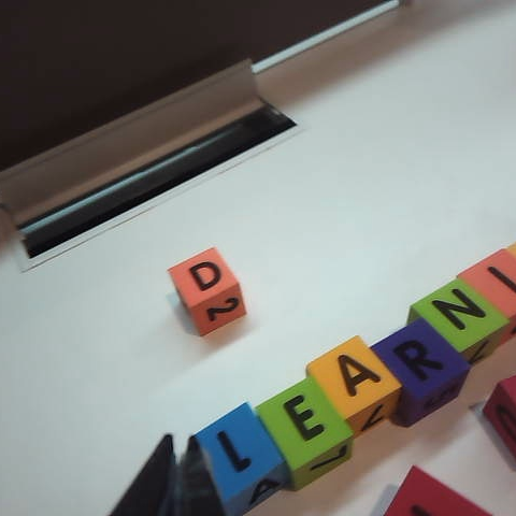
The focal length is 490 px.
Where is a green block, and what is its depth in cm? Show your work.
Pixel: (314, 438)
Edge pixels: (283, 391), (328, 471)
Size in pixels = √((328 - 283)² + (471 - 391)²) = 92 px
True size ≈ 6.6 cm
Distance from the camera = focal length × true size / size in pixels = 490 × 6.6 / 92 = 35.2 cm
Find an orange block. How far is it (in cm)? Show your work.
Pixel: (206, 284)
Edge pixels: (192, 257), (225, 323)
Size in pixels = √((225 - 192)² + (323 - 257)²) = 74 px
True size ≈ 7.0 cm
Distance from the camera = focal length × true size / size in pixels = 490 × 7.0 / 74 = 46.4 cm
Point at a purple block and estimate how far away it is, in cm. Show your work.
Pixel: (430, 370)
Edge pixels: (396, 332), (440, 406)
Size in pixels = √((440 - 396)² + (406 - 332)²) = 86 px
True size ≈ 6.4 cm
Distance from the camera = focal length × true size / size in pixels = 490 × 6.4 / 86 = 36.5 cm
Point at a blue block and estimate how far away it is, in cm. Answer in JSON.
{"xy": [249, 470], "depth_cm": 32.7}
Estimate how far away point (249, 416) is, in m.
0.350
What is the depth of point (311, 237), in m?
0.515
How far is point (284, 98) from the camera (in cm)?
68.4
